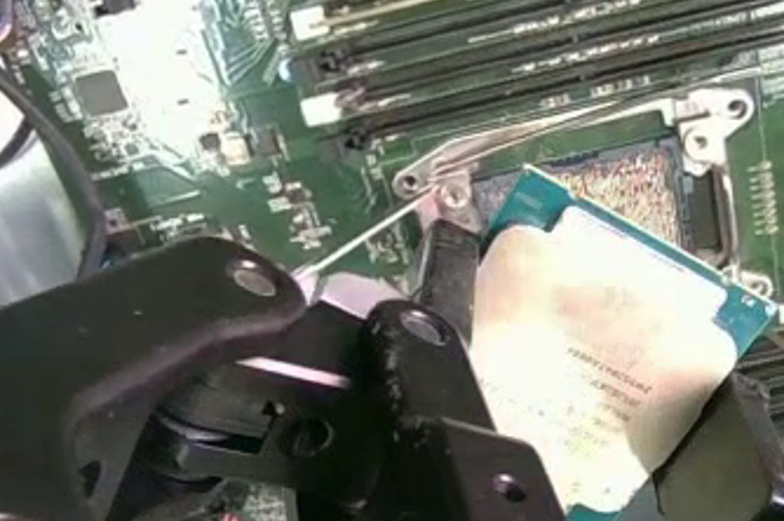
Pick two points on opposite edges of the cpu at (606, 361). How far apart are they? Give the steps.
Physical size ≈ 4.2 cm
Endpoints: (482, 262), (688, 426)
Apparent size = sqrt((688 - 482)^2 + (426 - 262)^2) = 263 px
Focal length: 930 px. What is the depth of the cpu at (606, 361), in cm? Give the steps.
Distance from the camera = focal length * physical size / apparent size = 930 * 4.2 / 263 = 14.9 cm
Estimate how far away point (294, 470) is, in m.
0.106
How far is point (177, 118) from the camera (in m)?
0.257
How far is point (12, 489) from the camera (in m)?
0.066
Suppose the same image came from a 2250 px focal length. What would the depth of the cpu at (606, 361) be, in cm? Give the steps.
Distance from the camera = focal length * physical size / apparent size = 2250 * 4.2 / 263 = 35.9 cm
